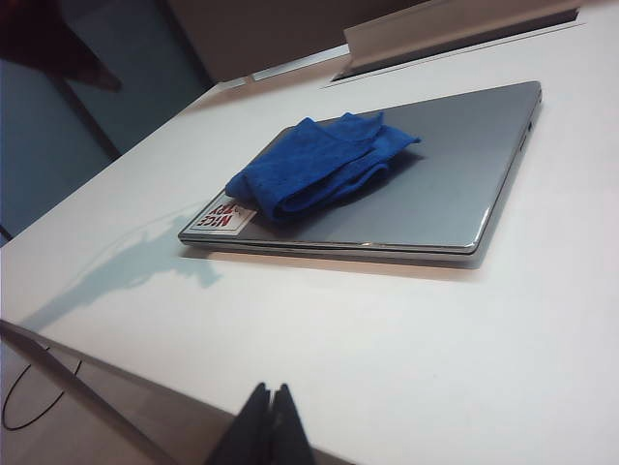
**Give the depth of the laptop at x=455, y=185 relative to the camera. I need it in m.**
0.330 metres

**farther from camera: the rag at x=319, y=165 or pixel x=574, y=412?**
the rag at x=319, y=165

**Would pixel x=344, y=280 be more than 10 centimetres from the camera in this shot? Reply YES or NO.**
YES

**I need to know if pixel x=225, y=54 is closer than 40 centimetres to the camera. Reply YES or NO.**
NO

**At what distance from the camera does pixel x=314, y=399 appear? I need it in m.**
0.254 metres

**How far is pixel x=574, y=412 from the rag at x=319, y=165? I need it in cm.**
26.3 centimetres

